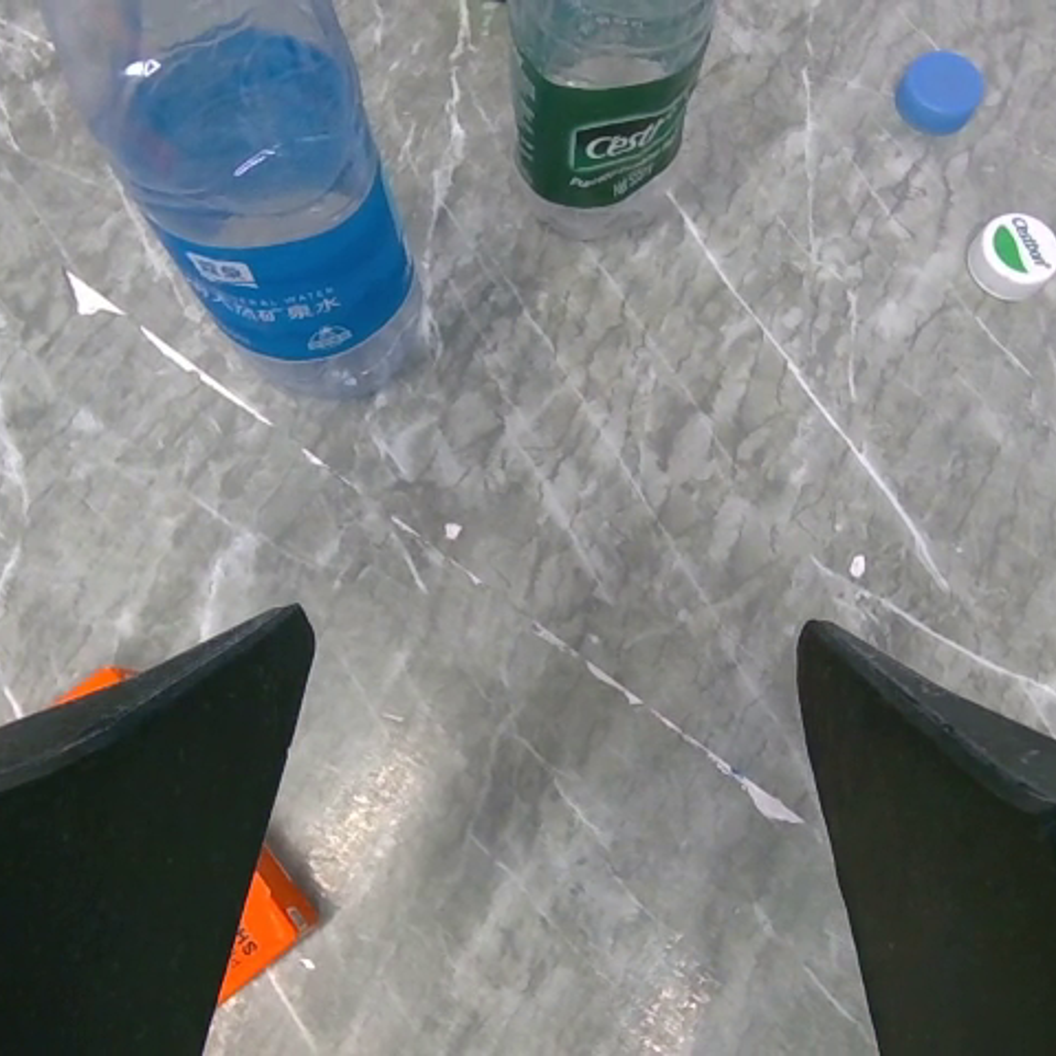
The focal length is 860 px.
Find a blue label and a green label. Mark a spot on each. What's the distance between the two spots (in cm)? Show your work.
Blue label: pixel (306, 298), depth: about 23.2 cm
Green label: pixel (595, 144), depth: about 26.5 cm
Offset across the image: about 9.7 cm
Depth offset = 26.5 - 23.2 = 3.3 cm
Straight-line distance = sqrt(offset across the image^2 + depth offset^2) = sqrt(9.7^2 + 3.3^2) = 10.2 cm
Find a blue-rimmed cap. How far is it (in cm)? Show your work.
Position in the image: (942, 86)
Edges: (913, 126), (965, 58)
Span in the image = sqrt((965 - 913)^2 + (126 - 58)^2) = 86 px
Actual span: about 3.5 cm
Depth = focal length * actual span / span in the image = 860 * 3.5 / 86 = 35.0 cm
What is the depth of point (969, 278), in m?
0.336
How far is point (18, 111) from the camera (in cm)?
33.3
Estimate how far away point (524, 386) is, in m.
0.314
